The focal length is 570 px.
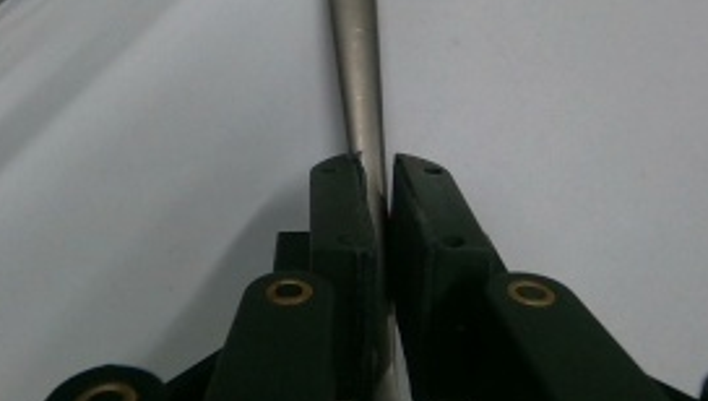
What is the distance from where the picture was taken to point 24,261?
0.350 feet

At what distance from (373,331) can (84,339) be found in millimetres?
56

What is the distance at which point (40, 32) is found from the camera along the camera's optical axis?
124 millimetres

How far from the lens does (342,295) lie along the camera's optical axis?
3.06 inches

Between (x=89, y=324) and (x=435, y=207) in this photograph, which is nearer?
(x=435, y=207)

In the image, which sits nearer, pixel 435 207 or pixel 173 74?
pixel 435 207

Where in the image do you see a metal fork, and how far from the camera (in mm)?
(357, 24), 128 mm

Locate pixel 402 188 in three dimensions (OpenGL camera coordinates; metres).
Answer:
(0.007, 0.002, -0.090)

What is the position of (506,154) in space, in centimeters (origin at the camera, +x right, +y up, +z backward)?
(3.3, 1.0, -12.3)

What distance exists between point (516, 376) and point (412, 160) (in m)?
0.041

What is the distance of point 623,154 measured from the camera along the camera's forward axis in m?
0.126

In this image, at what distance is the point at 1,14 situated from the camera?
0.409 feet

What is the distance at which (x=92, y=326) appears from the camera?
10.4 centimetres

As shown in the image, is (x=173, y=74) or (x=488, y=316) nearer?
(x=488, y=316)

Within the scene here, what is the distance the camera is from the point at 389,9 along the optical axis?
13.4 centimetres

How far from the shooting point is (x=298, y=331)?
0.208ft

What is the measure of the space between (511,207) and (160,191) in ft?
0.238

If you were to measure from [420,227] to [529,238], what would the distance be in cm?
4.5
